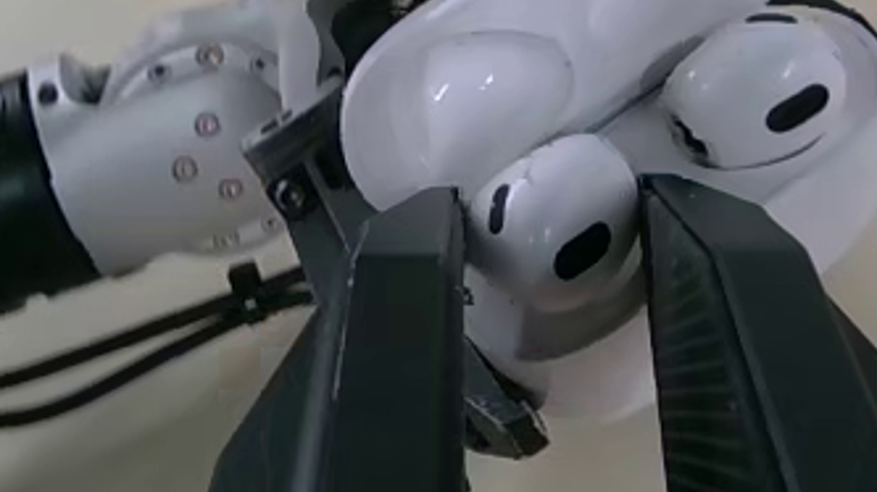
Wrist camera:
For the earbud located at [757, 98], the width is 0.8 inches.
